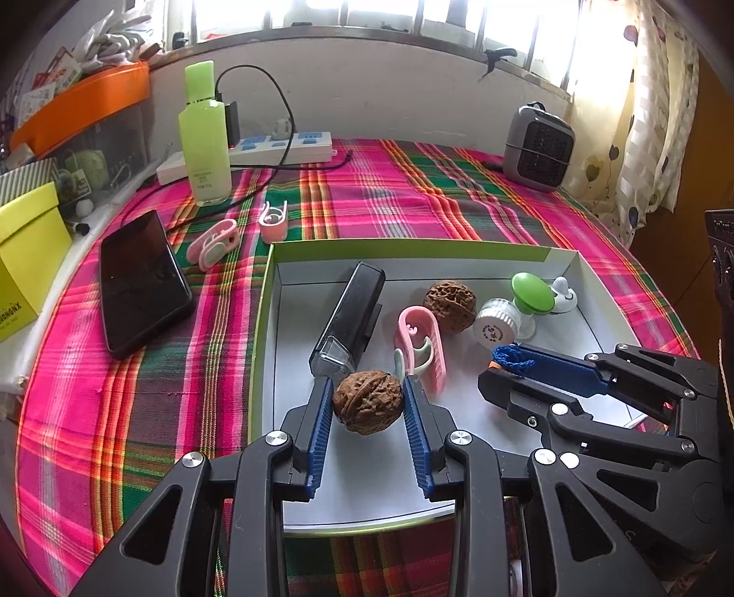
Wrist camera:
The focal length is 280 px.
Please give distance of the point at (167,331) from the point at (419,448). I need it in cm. approx. 16.6 centimeters
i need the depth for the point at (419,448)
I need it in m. approx. 0.080 meters
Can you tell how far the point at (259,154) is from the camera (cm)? approx. 30.2 centimeters
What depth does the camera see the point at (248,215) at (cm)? approx. 23.8 centimeters
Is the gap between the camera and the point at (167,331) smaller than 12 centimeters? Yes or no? no
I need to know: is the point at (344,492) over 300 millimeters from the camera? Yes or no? no
